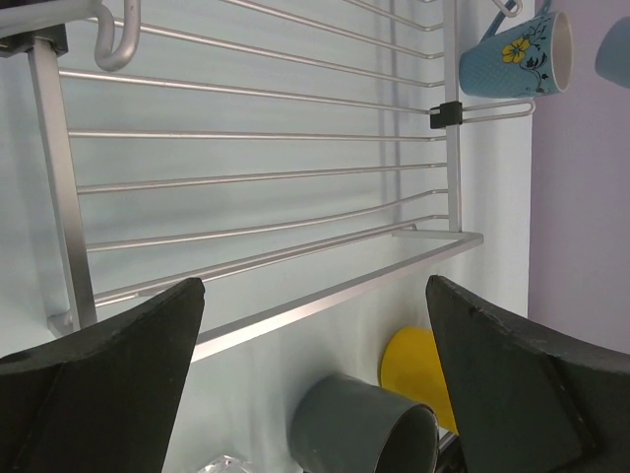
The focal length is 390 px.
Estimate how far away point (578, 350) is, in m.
0.074
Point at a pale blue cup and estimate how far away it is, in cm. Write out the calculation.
Position in the image: (524, 61)
Endpoints: (465, 52), (572, 46)
Size in pixels = sqrt((572 - 465)^2 + (52 - 46)^2) = 107 px
Real size: about 11.7 cm
Distance = focal length * real size / size in pixels = 390 * 11.7 / 107 = 42.6 cm
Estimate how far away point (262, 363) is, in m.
0.288
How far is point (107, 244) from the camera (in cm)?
20.8
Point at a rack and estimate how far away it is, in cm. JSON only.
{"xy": [215, 340], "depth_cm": 15.7}
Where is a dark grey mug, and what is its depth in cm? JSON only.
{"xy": [352, 426], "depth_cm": 27.3}
